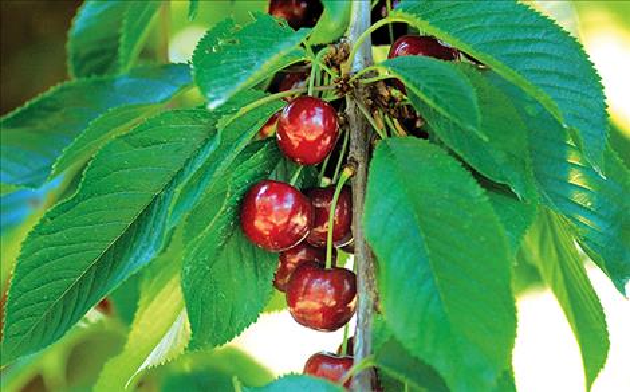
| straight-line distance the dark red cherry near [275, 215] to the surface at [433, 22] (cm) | 8 |
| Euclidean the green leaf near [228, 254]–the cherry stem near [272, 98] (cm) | 6 |
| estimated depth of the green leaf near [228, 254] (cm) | 54 |
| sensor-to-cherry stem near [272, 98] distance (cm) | 55 |
